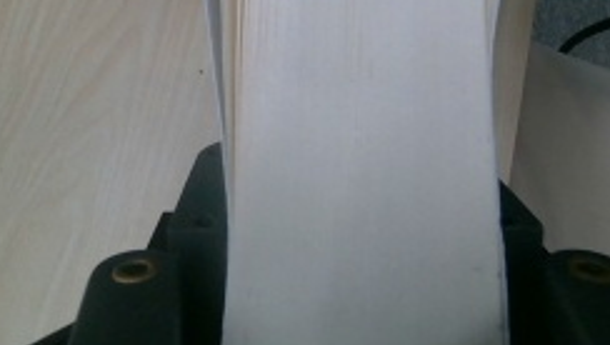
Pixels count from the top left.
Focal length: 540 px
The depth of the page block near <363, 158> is 7.5 centimeters.
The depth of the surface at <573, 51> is 110.9 centimeters.
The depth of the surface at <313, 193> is 7.5 centimeters.
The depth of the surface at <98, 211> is 29.7 centimeters.
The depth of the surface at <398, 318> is 7.2 centimeters.
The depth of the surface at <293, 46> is 7.8 centimeters.
